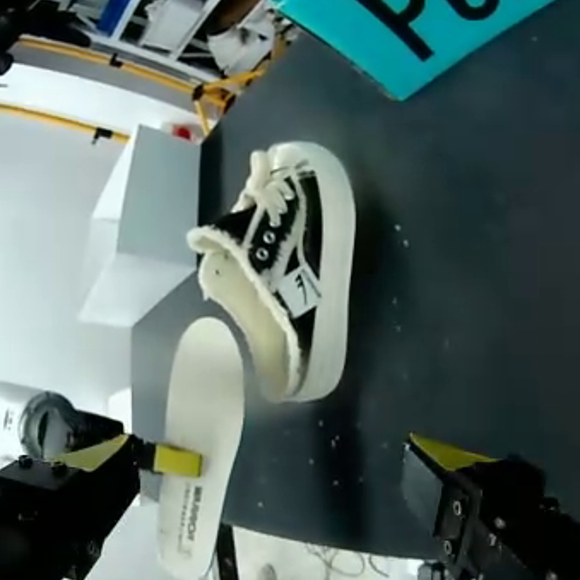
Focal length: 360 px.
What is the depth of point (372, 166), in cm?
31.2
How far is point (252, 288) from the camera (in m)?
0.317
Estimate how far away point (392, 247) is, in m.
0.286
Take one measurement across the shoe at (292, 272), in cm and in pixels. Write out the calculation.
Physical span ≈ 13.8 cm
Endpoints: (199, 272), (349, 272)
Span in the image = 349 - 199 = 150 px
